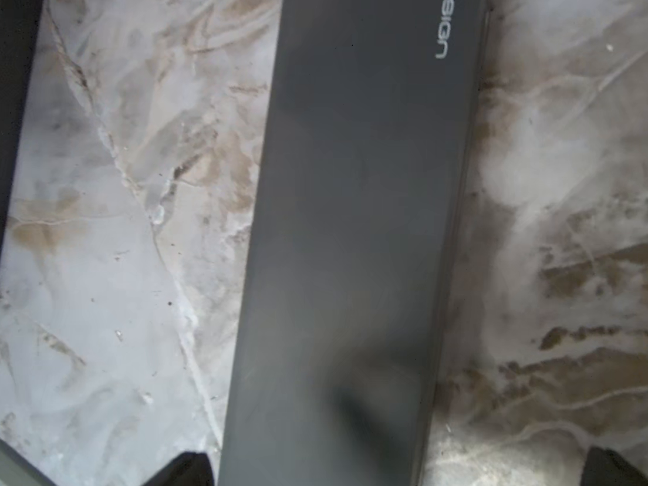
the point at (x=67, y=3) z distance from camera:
22.8 cm
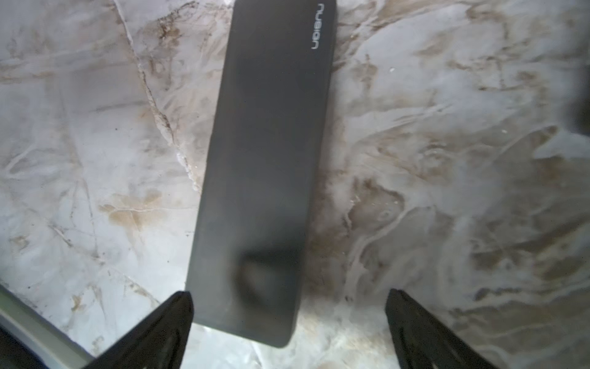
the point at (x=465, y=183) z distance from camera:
12.7 cm
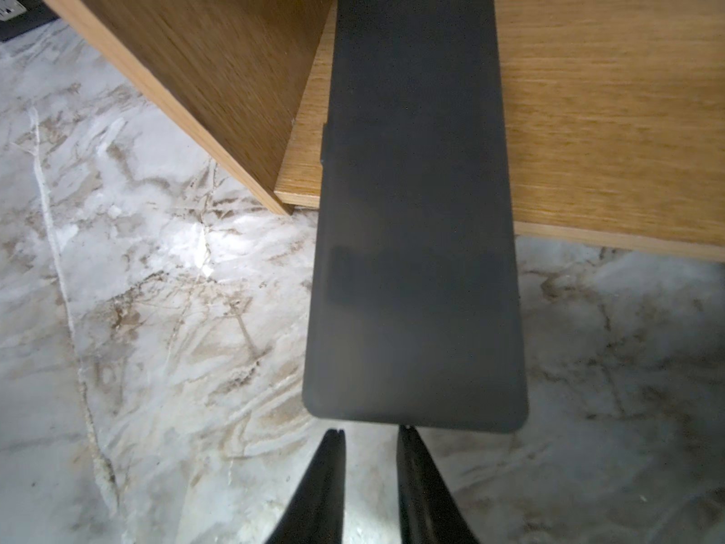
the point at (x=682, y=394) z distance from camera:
11.2 cm
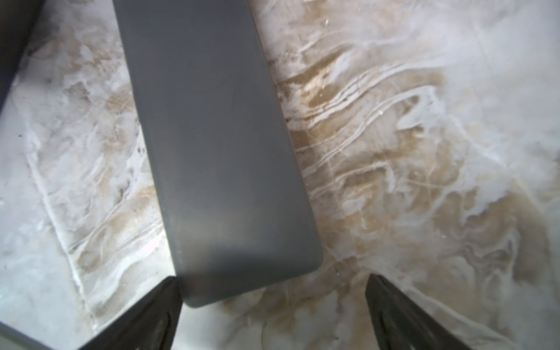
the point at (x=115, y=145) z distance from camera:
12.5 cm
